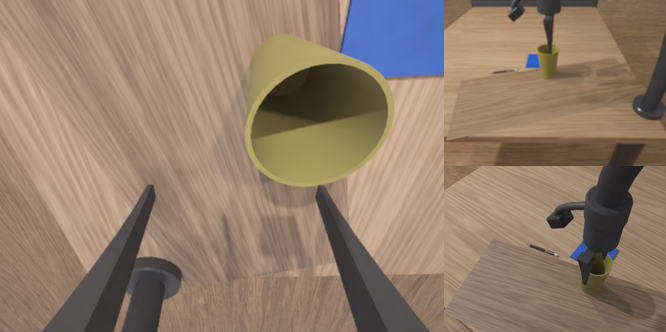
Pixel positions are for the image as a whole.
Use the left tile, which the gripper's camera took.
* **depth at the cup located at (313, 111):** 8.0 in
* **the tile located at (413, 34) camera range:** 8.2 in
* **the spot at (257, 286) depth from viewpoint:** 61.6 in
